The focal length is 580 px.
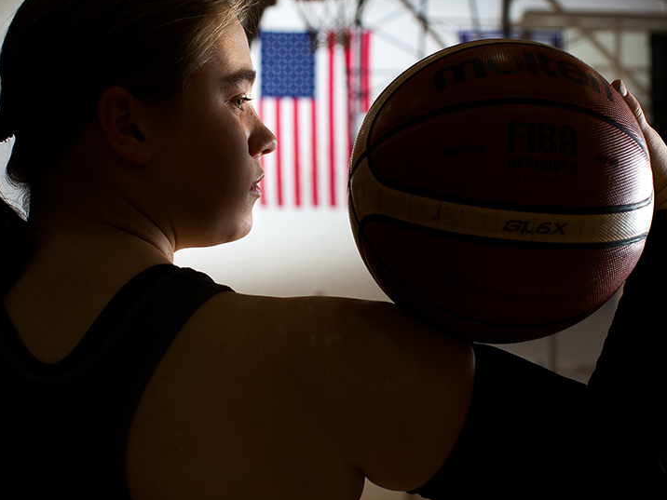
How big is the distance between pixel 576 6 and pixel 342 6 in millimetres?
1896

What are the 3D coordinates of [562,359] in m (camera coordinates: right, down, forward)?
(1.68, 0.81, 4.34)

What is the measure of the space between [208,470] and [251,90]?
17.5 inches

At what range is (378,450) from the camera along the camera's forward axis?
54 cm

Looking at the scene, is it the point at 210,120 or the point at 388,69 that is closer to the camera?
the point at 210,120

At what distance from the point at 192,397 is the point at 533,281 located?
0.36 m

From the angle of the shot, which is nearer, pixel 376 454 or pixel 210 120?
pixel 376 454

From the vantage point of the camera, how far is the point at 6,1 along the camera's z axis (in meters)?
3.30

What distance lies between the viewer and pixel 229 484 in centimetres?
52

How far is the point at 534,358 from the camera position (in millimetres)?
4304

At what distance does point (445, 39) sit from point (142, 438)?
4.44m

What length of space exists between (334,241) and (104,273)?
384 cm

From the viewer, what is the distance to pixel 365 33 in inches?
171

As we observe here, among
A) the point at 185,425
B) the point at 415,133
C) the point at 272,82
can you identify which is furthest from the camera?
the point at 272,82

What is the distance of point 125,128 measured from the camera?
0.63m

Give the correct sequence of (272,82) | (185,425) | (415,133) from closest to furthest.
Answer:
(185,425) → (415,133) → (272,82)

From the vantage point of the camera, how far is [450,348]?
1.96ft

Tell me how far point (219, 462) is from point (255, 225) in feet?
12.6

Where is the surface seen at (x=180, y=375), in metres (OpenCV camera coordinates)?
(-0.14, 0.11, 0.52)

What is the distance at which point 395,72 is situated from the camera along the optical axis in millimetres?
4421

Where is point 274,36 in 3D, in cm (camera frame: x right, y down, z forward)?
(-44, -159, 426)

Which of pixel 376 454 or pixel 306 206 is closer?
pixel 376 454

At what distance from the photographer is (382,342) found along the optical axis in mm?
557
